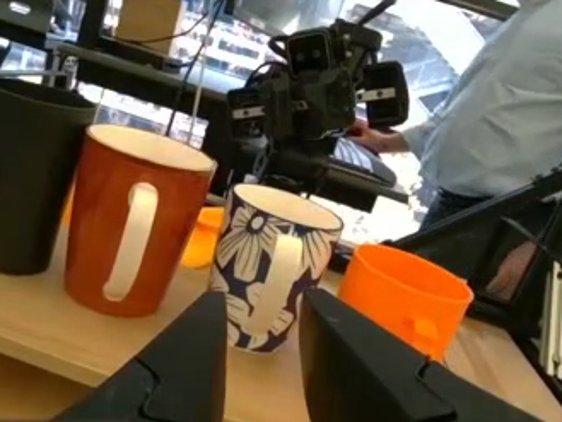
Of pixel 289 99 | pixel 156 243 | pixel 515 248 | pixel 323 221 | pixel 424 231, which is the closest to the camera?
pixel 156 243

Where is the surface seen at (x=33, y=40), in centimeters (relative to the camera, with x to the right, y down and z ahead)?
(-89.3, -61.7, 190.8)

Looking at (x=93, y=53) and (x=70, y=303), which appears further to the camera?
(x=93, y=53)

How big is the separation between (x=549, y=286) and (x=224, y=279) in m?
0.526

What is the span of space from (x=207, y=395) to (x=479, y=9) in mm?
3764

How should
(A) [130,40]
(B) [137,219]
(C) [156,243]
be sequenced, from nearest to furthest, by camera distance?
(B) [137,219]
(C) [156,243]
(A) [130,40]

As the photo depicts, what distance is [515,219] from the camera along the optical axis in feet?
2.641

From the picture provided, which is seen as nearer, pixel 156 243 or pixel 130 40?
pixel 156 243

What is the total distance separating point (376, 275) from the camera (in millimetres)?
383

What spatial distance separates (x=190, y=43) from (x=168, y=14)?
86 millimetres

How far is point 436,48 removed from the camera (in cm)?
348.6

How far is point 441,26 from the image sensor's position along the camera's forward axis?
345.8 cm

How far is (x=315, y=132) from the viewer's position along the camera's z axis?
608 millimetres

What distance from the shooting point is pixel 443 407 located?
2.51 inches

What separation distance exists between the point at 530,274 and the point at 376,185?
448 mm

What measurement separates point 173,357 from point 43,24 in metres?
2.096

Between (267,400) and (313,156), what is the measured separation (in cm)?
43.6

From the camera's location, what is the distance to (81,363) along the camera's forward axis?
32.1cm

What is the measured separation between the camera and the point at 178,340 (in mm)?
79

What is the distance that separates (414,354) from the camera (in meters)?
0.079

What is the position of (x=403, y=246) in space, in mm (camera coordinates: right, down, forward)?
(164, 49, 777)

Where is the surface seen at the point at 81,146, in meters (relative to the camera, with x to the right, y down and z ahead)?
(-0.140, -0.046, 0.375)

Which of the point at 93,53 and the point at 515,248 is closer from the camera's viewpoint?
the point at 515,248
